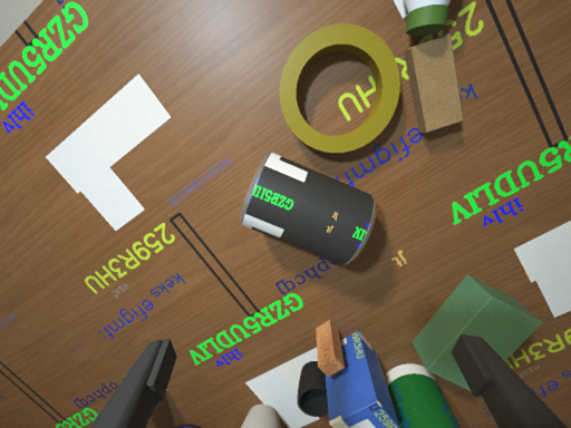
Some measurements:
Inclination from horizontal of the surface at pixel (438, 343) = 90°
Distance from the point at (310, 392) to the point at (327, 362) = 105 mm
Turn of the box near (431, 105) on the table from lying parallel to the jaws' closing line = 73°
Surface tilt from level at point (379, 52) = 0°
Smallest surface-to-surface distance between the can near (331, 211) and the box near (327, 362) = 98 mm
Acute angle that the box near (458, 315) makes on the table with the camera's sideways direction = 63°
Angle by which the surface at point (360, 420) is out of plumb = 90°
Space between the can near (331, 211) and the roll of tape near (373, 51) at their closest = 19 mm
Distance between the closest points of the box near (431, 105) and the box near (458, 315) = 169 mm
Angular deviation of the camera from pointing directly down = 18°
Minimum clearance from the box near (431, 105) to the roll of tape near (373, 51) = 15 mm
